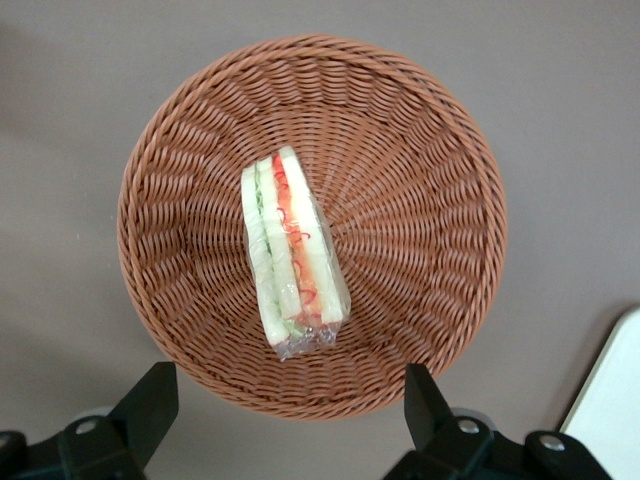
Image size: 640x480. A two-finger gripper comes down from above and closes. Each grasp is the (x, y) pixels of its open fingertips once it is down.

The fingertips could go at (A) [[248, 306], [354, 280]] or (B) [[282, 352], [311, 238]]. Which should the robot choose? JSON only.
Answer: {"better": "A", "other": "slips"}

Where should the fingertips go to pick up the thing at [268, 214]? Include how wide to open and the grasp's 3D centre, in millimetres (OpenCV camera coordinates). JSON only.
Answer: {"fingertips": [[241, 288], [346, 256]], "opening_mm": 71, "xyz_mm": [-19, 18, 250]}

